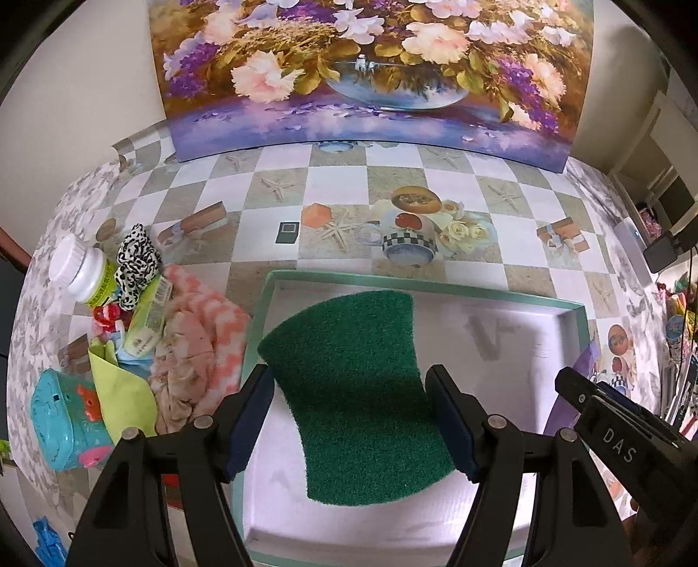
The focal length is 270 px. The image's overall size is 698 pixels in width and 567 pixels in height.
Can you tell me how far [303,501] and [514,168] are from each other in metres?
0.447

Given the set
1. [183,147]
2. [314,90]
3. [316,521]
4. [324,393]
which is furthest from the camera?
[183,147]

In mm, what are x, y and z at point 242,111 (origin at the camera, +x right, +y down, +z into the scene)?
(-132, -237, 255)

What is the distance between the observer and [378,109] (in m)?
0.261

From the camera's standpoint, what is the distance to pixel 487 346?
20.2 centimetres

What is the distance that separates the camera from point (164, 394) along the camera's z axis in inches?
5.93

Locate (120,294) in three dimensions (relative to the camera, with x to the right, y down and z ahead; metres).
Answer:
(-0.223, -0.005, 0.192)

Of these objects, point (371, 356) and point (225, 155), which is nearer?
point (371, 356)

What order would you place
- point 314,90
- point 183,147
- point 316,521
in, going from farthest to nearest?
point 183,147 → point 314,90 → point 316,521

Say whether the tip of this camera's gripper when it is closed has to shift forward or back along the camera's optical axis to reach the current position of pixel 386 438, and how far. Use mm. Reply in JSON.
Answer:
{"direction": "back", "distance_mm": 34}

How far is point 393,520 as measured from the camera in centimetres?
15.3

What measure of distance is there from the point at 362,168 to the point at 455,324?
19.7cm

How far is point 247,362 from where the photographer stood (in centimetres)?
17.5

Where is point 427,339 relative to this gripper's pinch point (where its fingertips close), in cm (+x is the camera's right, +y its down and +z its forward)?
(6.4, -0.3, 7.5)

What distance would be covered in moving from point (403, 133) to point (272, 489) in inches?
15.65

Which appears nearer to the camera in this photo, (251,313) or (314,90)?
(251,313)

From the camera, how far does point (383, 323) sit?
10.9cm

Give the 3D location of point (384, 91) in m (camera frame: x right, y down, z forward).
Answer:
(0.044, -0.244, 0.242)

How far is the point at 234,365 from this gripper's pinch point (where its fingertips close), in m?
0.088

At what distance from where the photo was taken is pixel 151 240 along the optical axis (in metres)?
0.253

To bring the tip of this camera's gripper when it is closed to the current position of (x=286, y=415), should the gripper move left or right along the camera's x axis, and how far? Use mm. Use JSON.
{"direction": "left", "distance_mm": 46}

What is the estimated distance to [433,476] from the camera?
0.088 meters

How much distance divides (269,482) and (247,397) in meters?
0.136

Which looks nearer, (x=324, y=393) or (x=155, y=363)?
(x=324, y=393)

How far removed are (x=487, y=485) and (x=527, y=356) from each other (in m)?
0.197

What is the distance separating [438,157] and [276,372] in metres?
0.309

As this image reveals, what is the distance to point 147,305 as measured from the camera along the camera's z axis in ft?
0.569
